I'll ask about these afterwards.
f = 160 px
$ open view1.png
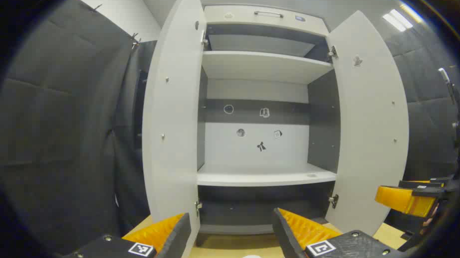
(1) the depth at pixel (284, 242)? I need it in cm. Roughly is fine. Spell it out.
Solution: nine centimetres
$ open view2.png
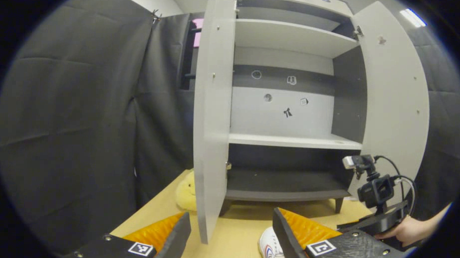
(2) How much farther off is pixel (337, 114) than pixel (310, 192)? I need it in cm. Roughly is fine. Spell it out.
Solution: sixteen centimetres
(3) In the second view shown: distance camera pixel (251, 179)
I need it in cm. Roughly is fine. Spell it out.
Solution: fifty-five centimetres
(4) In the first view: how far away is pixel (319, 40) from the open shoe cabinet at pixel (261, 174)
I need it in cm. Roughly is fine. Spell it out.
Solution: sixty-nine centimetres
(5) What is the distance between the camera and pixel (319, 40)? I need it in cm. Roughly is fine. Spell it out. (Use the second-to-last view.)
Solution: fifty-three centimetres
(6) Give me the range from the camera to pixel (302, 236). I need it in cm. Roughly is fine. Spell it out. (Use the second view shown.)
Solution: nine centimetres
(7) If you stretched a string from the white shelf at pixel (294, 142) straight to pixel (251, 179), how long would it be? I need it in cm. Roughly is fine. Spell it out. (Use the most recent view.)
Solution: twenty-three centimetres
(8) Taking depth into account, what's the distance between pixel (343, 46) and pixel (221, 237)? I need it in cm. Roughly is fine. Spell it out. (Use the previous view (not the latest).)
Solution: ninety-two centimetres
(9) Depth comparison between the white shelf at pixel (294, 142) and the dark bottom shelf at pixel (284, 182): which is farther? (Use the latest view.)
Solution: the dark bottom shelf
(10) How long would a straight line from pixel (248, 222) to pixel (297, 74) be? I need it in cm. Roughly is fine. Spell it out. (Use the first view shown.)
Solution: seventy centimetres
